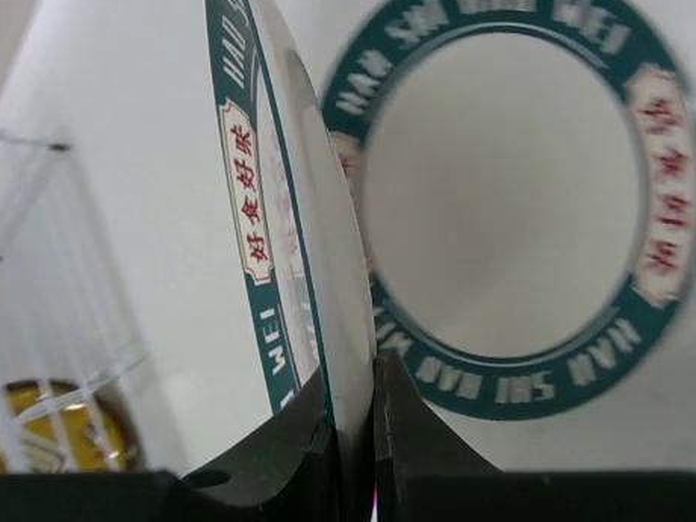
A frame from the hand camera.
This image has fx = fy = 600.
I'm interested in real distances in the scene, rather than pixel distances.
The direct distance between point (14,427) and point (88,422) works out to 54 millimetres.
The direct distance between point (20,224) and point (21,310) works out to 102 millimetres.
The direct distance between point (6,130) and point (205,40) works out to 340 millimetres.
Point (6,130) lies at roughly 603 millimetres from the camera.
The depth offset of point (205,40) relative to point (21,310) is -295 millimetres.
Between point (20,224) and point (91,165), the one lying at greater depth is point (20,224).
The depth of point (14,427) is 462 millimetres.
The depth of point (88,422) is 498 millimetres.
